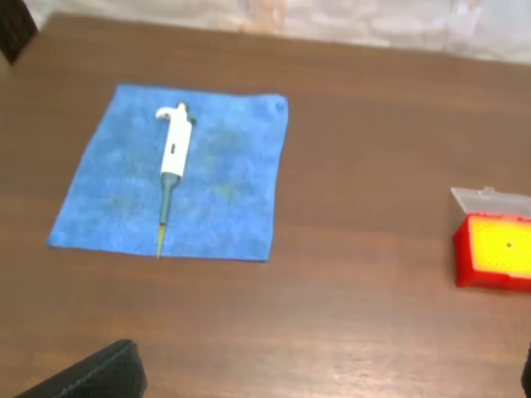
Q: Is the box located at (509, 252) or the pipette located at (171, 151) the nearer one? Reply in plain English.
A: Comparing how far the box located at (509, 252) and the pipette located at (171, 151) are from the camera, the nearer is the box.
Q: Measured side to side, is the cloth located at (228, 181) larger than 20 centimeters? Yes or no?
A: yes
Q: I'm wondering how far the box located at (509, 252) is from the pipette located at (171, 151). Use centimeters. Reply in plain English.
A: From the pipette located at (171, 151) to the box located at (509, 252) it is 49 centimeters.
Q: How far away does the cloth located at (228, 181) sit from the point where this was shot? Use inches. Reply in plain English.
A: The cloth located at (228, 181) is at a depth of 23 inches.
